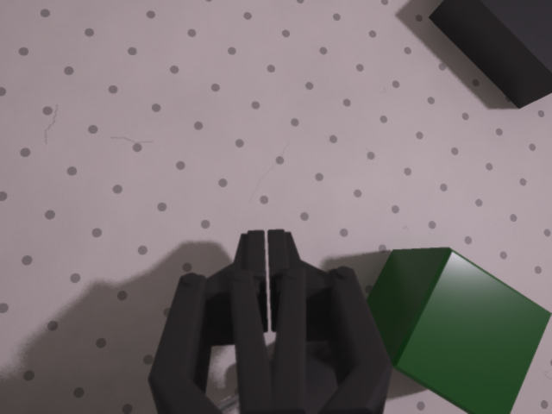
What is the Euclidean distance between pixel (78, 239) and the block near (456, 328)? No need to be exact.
They're about 148 millimetres apart.
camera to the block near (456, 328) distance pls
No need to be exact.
Around 130 millimetres.
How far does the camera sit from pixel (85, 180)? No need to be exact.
161 millimetres from the camera.
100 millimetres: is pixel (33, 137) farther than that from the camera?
Yes
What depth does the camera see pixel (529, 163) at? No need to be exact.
I'd say 197 millimetres.
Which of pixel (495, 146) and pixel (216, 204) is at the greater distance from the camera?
I think pixel (495, 146).
